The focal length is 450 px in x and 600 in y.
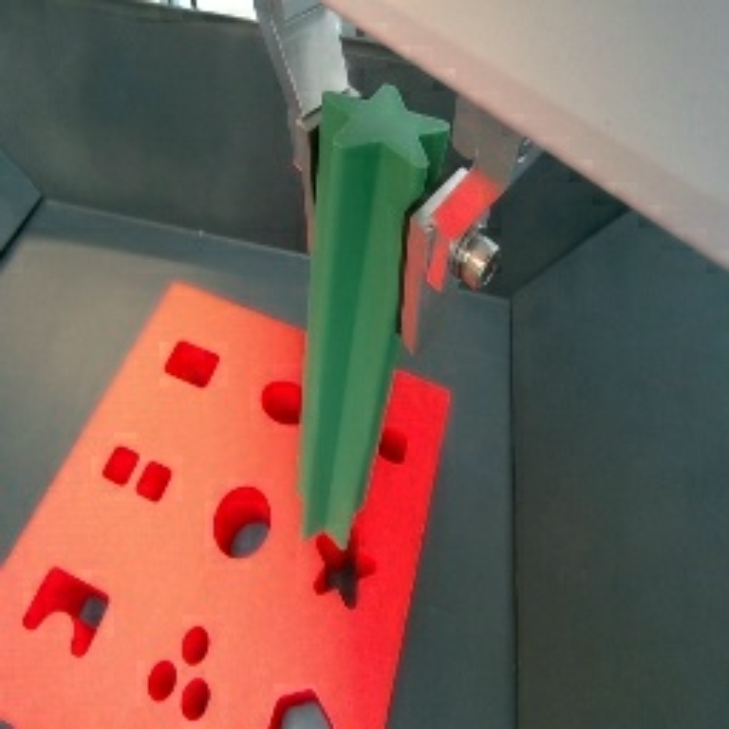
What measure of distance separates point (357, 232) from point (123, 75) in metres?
0.37

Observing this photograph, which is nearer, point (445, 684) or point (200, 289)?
point (445, 684)

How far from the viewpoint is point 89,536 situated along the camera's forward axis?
0.877 ft

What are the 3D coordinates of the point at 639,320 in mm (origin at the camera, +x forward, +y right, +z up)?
(318, 204, 24)

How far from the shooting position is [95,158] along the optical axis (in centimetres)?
43.3

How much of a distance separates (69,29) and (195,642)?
1.275 feet

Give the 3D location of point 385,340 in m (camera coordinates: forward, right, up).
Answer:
(0.143, 0.009, 0.006)

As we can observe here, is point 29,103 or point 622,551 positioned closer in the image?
point 622,551

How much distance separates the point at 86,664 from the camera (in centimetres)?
23.8

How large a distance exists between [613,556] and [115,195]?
0.49m

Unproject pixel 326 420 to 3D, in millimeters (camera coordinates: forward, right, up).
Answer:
(172, -12, -16)

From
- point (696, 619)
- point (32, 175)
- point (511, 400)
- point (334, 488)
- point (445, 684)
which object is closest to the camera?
point (334, 488)

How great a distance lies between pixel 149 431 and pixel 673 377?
0.35 m

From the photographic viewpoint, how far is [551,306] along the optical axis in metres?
0.39

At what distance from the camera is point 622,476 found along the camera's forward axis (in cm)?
28.4

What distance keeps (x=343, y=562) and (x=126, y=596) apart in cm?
12.7

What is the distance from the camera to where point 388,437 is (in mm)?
313

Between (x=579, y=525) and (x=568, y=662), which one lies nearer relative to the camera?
(x=568, y=662)

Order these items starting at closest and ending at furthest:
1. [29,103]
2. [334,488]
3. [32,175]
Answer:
1. [334,488]
2. [29,103]
3. [32,175]

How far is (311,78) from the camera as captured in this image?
12.9 centimetres

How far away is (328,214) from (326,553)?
0.638ft

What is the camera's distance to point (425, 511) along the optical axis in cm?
28.5

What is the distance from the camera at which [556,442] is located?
1.082 ft
